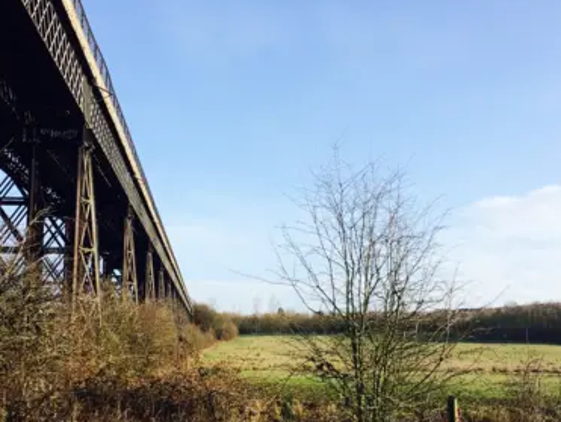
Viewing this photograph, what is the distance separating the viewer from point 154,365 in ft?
47.1

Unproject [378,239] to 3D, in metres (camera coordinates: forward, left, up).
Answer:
(10.50, -1.48, -0.45)

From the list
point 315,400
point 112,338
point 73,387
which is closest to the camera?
point 73,387

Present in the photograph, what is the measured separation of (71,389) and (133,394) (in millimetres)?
838

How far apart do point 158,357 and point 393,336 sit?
6947mm

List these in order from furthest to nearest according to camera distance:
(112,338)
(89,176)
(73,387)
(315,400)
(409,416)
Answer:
(89,176) → (315,400) → (112,338) → (409,416) → (73,387)

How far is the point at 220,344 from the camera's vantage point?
195ft

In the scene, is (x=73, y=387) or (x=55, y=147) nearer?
(x=73, y=387)

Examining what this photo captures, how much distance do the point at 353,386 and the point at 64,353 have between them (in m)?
4.27

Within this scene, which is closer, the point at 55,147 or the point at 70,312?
the point at 70,312

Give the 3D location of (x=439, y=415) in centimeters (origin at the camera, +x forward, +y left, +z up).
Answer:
(1078, -249, -322)

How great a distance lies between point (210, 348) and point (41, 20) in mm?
40019

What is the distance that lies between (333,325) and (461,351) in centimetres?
211

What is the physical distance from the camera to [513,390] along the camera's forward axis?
1400 cm

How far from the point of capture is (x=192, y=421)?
880 cm

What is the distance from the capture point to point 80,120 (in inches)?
721

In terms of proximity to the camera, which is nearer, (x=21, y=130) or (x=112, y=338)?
(x=112, y=338)

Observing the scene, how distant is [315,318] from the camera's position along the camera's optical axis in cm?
1081

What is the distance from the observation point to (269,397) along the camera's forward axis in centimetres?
1026

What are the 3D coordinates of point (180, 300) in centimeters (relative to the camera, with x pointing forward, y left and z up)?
(6580, 979, -875)

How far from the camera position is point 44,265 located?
11588 millimetres

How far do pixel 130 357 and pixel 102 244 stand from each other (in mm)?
32008

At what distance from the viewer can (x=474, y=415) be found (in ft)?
51.5
